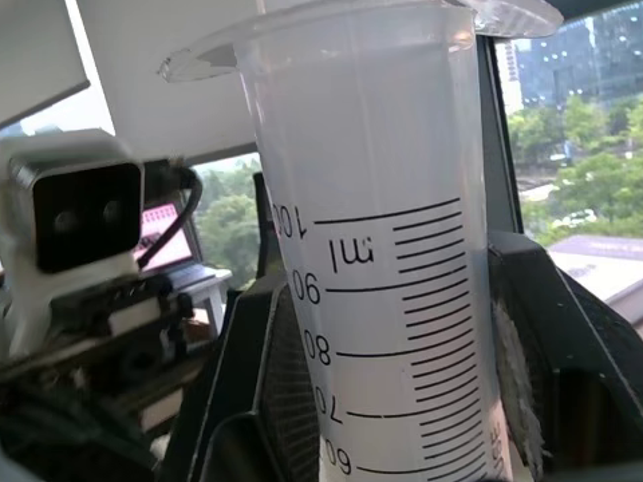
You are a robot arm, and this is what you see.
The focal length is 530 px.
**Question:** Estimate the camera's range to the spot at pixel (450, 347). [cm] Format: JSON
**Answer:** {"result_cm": 8.0}

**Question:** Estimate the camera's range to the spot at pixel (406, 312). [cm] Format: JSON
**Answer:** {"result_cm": 7.6}

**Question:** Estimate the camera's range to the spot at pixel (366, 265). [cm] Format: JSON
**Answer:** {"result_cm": 7.5}

